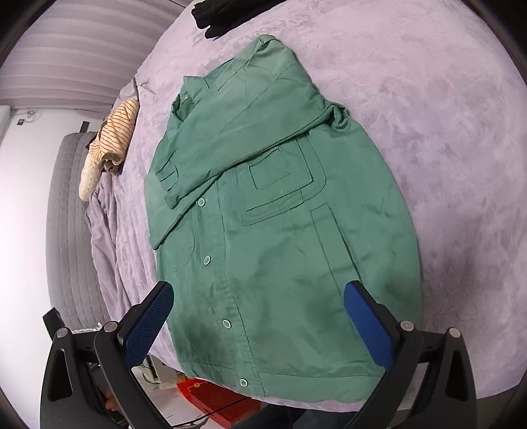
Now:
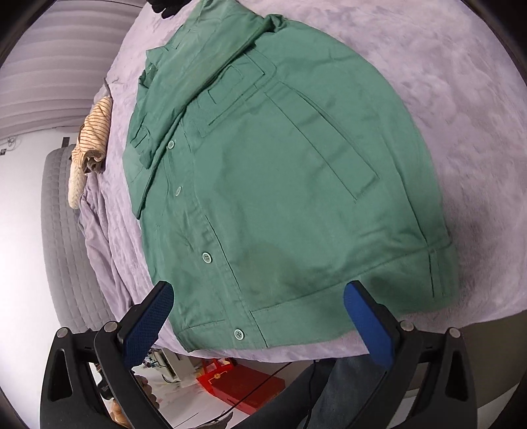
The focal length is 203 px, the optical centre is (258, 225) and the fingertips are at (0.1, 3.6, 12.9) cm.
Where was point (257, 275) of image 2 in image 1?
[268, 351]
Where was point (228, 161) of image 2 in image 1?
[262, 265]
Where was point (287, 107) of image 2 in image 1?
[328, 244]
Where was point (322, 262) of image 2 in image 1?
[321, 364]
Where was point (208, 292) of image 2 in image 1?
[221, 346]
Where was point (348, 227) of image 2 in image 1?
[345, 354]
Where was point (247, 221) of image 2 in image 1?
[270, 317]
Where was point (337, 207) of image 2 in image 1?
[342, 340]
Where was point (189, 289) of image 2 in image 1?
[203, 337]
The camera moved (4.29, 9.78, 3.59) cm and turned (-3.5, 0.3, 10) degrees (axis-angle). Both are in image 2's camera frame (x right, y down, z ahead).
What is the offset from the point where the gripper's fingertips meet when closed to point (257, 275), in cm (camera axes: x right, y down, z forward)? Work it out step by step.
Same point in image 1: (268, 351)
Lens distortion: too large to triangulate
Depth by eye ~ 20.6 cm
Right of the camera = (x - centre x) * depth / focal length = (257 - 258) * 20.6 / 203 = -0.1 cm
Down from the camera = (y - centre y) * depth / focal length = (275 - 225) * 20.6 / 203 = 5.1 cm
From the fingertips = (right, down, depth) - fingertips = (-0.1, 5.1, 20.6) - (0.1, 3.6, 12.9) = (-0.2, 1.5, 7.7) cm
Would closing now pinch that exact spot? no
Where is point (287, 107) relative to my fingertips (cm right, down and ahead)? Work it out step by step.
Same point in image 1: (328, 244)
Lens distortion: too large to triangulate
Depth by eye ~ 15.3 cm
Right of the camera ~ 2.5 cm
Down from the camera ~ -10.2 cm
From the fingertips = (right, down, depth) - fingertips = (2.5, -10.2, 15.3) - (0.1, 3.6, 12.9) = (2.4, -13.8, 2.4) cm
Would closing now pinch that exact spot? no
